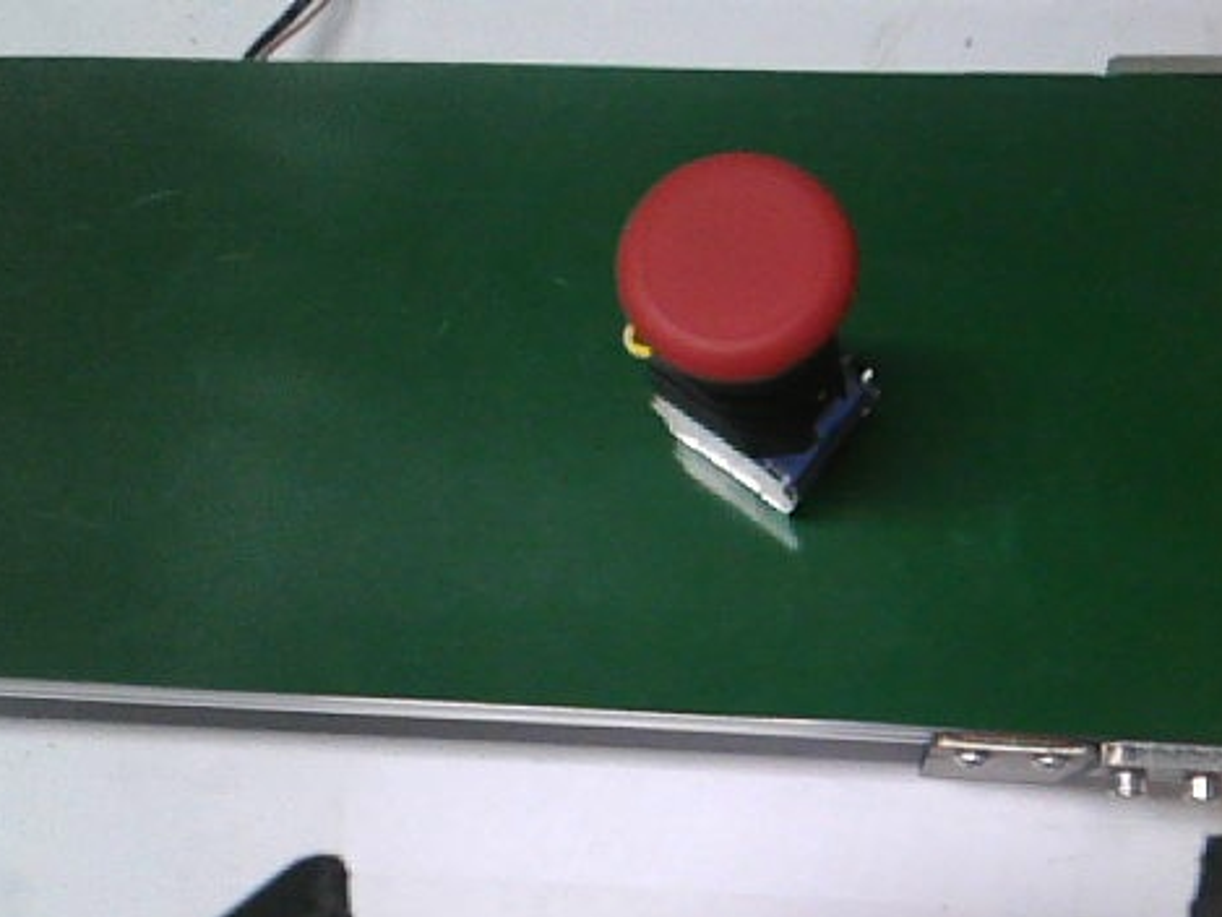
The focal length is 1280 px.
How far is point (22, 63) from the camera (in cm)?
30.3
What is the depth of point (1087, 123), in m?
0.28
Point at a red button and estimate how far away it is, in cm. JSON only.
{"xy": [738, 246], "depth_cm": 20.2}
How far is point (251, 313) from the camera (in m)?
0.29
